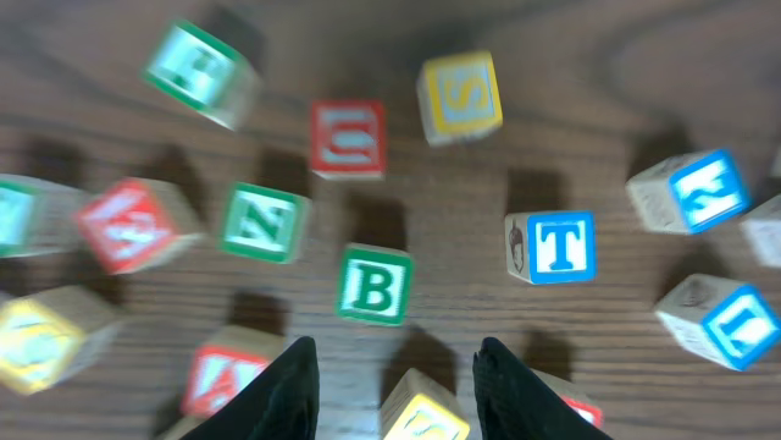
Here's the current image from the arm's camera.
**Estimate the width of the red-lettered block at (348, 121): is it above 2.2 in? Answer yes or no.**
no

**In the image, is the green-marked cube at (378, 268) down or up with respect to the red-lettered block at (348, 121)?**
down

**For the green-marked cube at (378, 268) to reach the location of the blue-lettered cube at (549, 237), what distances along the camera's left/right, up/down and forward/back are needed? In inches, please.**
right 2.9 in / up 0.5 in / forward 0.2 in

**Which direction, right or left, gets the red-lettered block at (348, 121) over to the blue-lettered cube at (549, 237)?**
right

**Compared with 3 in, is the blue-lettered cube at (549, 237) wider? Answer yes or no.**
no

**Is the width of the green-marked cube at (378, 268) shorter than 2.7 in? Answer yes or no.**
yes

